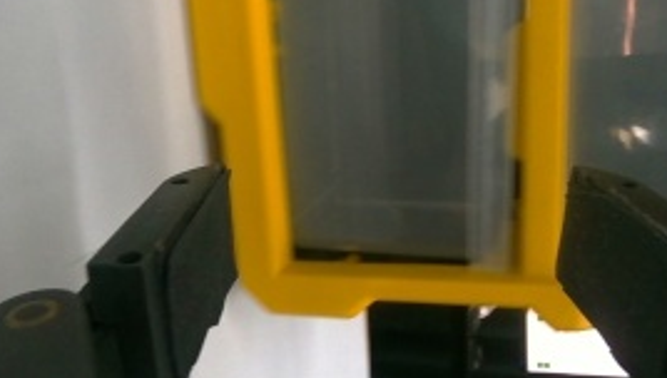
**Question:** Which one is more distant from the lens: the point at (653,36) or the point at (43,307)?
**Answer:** point at (653,36)

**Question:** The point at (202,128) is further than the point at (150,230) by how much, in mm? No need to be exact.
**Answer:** 117

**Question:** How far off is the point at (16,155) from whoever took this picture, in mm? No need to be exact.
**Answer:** 119

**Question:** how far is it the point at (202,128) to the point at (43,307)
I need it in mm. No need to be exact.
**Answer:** 131

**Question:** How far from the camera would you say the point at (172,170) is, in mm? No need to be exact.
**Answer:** 176

